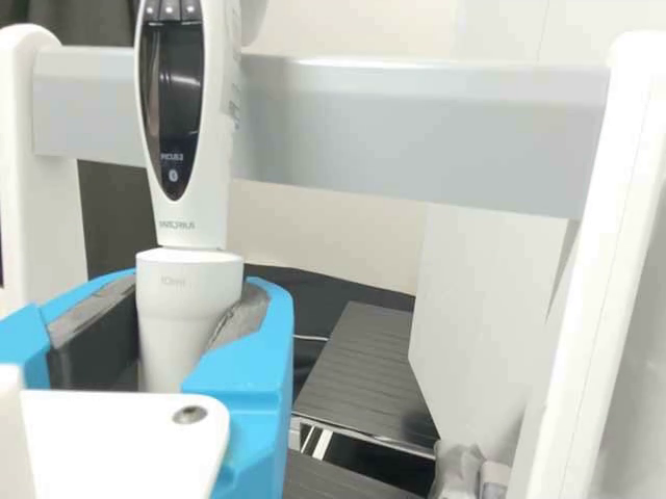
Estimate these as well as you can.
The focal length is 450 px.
I need to know which of the pipette at x=180, y=219 and the grey crossbar at x=416, y=131 is farther from the camera. Return JSON.
Answer:
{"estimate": "grey crossbar"}
I need to know which of the spot at pixel x=430, y=171 and the spot at pixel x=634, y=416 is farther from the camera. Return JSON.
Answer:
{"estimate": "spot at pixel x=634, y=416"}
I need to know which of the spot at pixel x=410, y=26 and the spot at pixel x=157, y=304 is farther from the camera. Return JSON.
Answer:
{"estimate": "spot at pixel x=410, y=26"}
I need to know which of the spot at pixel x=433, y=133 and the spot at pixel x=392, y=218 is farther from the camera. Return JSON.
Answer:
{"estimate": "spot at pixel x=392, y=218"}
what depth is the spot at pixel x=632, y=202 at
In cm, please. Return JSON.
Answer:
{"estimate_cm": 14.8}
